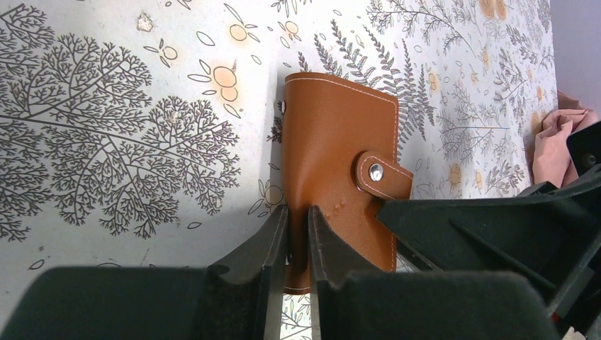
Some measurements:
The side offset from the fingertips to the brown card holder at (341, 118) works out to 2.2 centimeters right.
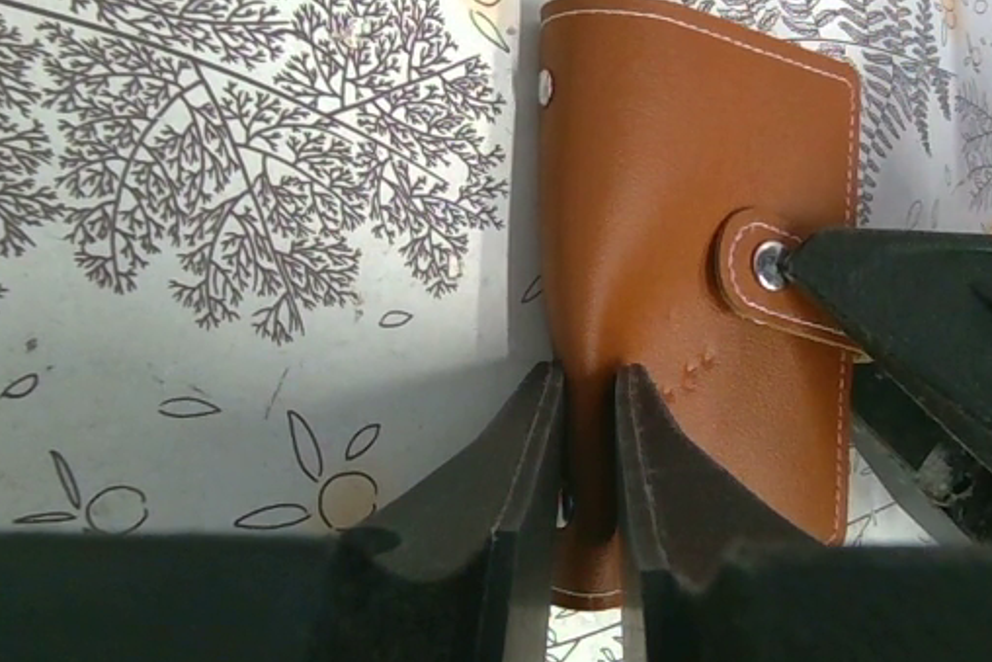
The side offset from the fingertips to the brown card holder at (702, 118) works out to 2.1 centimeters right.
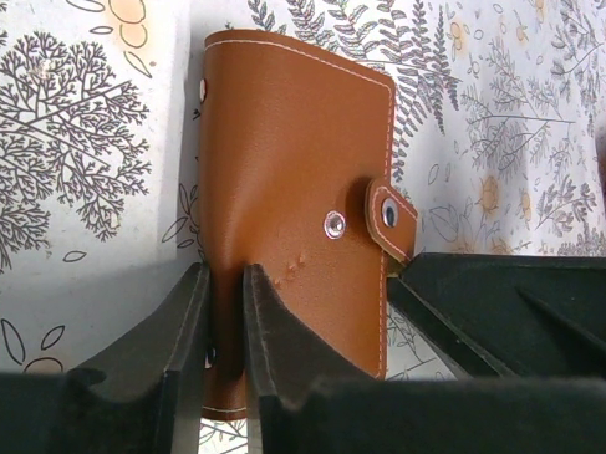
The side offset from the fingertips to the brown card holder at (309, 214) works out to 2.5 centimeters right.
